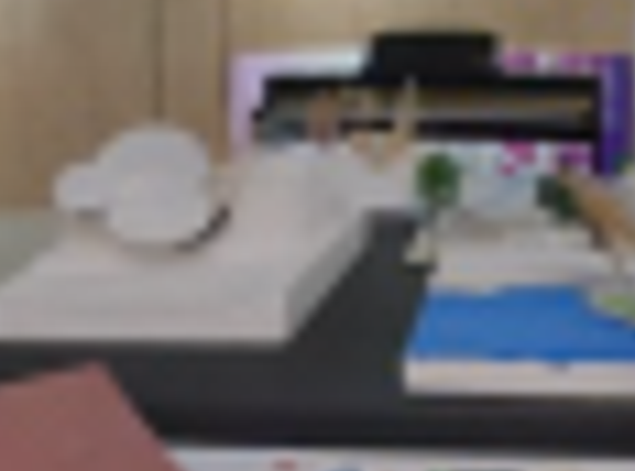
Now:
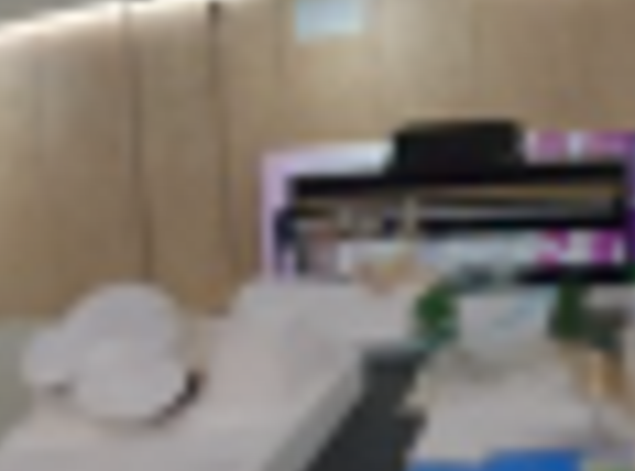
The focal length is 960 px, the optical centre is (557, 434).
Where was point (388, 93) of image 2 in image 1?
[365, 2]
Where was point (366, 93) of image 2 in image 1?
[343, 1]
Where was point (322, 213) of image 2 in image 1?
[295, 113]
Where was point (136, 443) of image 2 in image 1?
[165, 267]
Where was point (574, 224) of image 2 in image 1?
[543, 135]
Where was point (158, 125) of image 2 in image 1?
[133, 24]
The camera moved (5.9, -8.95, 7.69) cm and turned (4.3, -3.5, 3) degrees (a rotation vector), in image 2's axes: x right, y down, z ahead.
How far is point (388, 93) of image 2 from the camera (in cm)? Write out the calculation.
Match in image 1: (365, 2)
Lens distortion: too large to triangulate
Depth by eye ~ 540.4 cm
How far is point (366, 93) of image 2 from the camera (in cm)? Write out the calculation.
Match in image 1: (343, 1)
Lens distortion: too large to triangulate
Depth by eye ~ 540.6 cm
